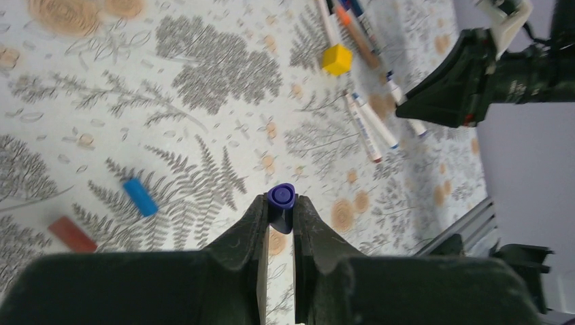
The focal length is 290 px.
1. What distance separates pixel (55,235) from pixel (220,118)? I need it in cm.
about 15.2 cm
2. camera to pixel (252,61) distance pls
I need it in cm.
about 30.4 cm
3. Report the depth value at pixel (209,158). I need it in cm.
about 26.5 cm
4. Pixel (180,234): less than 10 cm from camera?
no
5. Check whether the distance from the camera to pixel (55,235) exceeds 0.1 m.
yes
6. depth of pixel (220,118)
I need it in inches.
about 10.8 in
